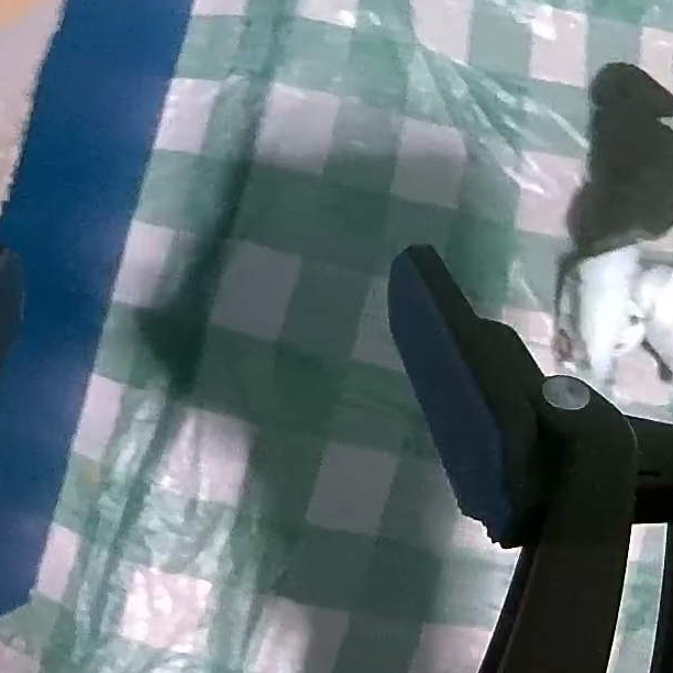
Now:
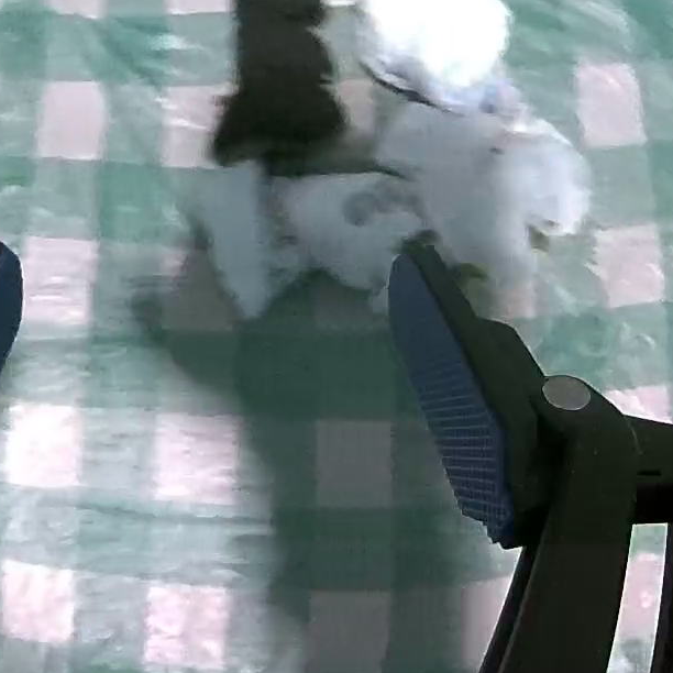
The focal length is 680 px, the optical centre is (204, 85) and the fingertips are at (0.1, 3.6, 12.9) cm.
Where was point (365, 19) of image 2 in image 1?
out of view
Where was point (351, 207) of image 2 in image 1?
out of view
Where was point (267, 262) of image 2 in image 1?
[616, 338]
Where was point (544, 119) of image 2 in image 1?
out of view
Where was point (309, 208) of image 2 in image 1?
[665, 296]
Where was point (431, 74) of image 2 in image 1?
out of view
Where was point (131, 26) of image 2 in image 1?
[493, 80]
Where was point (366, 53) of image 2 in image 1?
out of view
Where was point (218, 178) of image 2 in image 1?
[598, 255]
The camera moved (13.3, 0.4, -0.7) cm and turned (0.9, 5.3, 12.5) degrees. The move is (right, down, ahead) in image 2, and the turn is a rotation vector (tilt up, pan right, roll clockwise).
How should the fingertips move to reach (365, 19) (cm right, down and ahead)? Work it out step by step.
In image 1: out of view, so can't triangulate
Depth ≈ 25.7 cm
Right of the camera ≈ 6.2 cm
Down from the camera ≈ -2.6 cm
Offset = (right, down, depth) - fingertips = (6.2, -2.6, 25.7) - (0.1, 3.6, 12.9) = (6.1, -6.2, 12.8) cm
Would the fingertips close on that exact spot? no
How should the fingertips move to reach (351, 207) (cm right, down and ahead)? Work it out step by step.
In image 1: out of view, so can't triangulate
Depth ≈ 22.0 cm
Right of the camera ≈ 4.9 cm
Down from the camera ≈ 4.0 cm
Offset = (right, down, depth) - fingertips = (4.9, 4.0, 22.0) - (0.1, 3.6, 12.9) = (4.8, 0.4, 9.1) cm
Would the fingertips close on that exact spot? no
